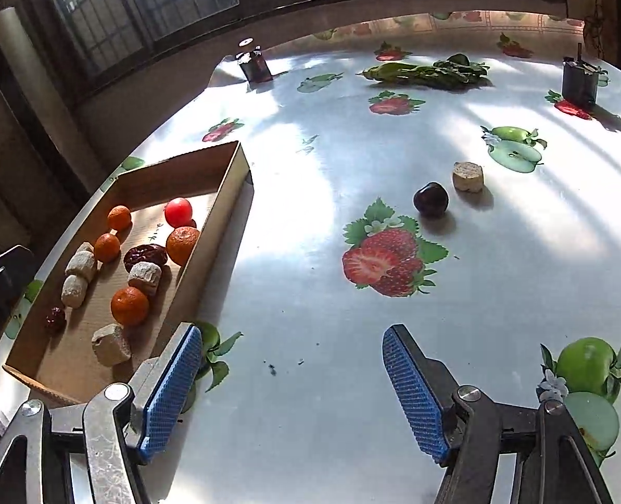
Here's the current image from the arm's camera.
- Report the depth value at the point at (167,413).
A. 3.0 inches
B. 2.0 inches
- A
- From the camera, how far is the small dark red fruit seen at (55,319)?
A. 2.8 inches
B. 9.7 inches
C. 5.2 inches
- B
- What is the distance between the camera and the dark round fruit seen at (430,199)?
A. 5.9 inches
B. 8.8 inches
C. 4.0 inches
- B
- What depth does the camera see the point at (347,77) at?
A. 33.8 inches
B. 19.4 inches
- B
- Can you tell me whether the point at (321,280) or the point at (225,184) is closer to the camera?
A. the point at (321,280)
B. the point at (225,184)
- A
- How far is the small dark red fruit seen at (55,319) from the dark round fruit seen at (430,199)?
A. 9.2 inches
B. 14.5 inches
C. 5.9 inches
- B
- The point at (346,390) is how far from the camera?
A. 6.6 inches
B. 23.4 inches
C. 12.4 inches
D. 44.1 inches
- A
